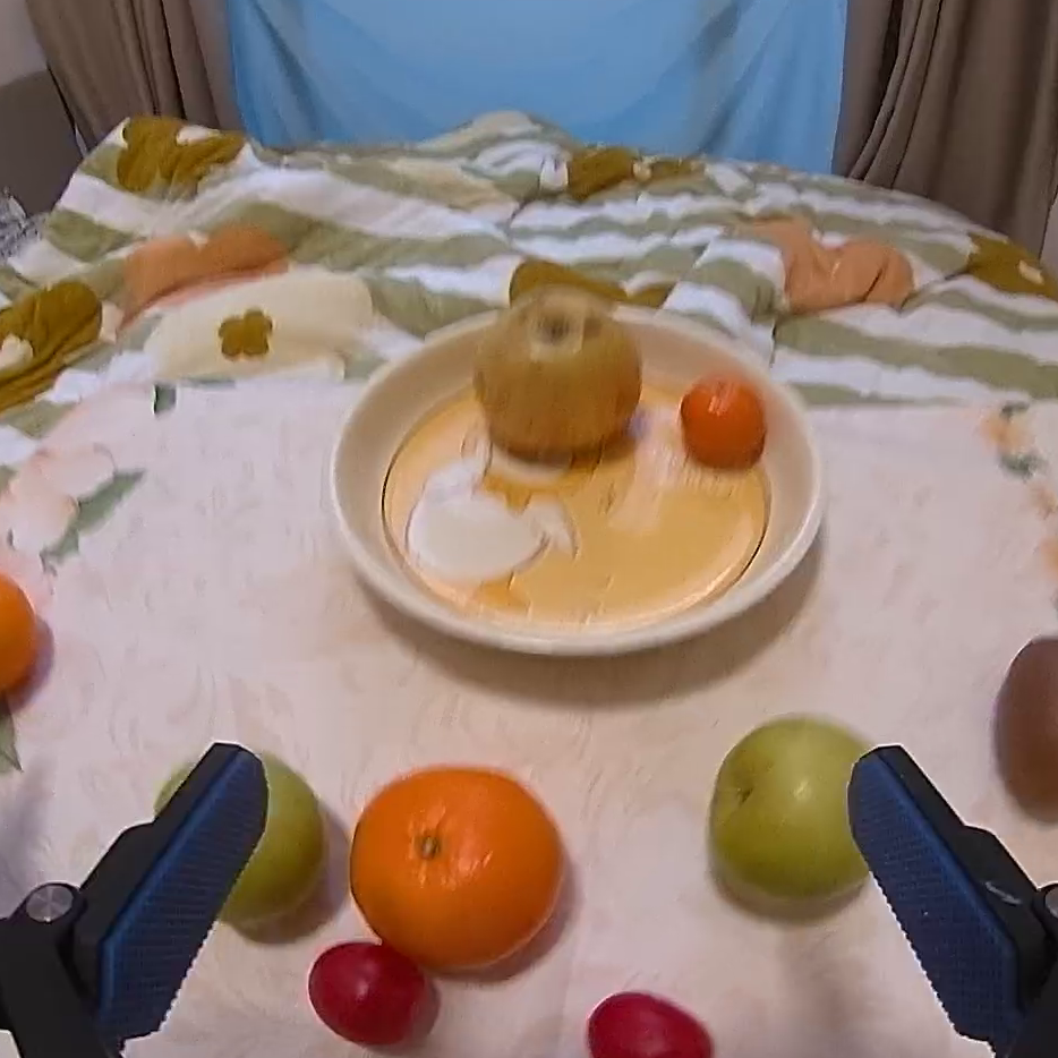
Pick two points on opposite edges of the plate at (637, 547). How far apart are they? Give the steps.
Actual size ≈ 19.1 cm
Edges: (333, 494), (821, 473)
Size in pixels = √((821 - 333)² + (494 - 473)²) = 488 px
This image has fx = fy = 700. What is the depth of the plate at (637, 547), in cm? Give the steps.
Distance = focal length · actual size / size in pixels = 700 · 19.1 / 488 = 27.4 cm
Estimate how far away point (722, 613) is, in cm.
21.5
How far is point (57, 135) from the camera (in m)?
1.06
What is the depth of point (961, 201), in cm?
111.9
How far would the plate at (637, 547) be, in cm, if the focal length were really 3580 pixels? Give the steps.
Distance = focal length · actual size / size in pixels = 3580 · 19.1 / 488 = 140.1 cm
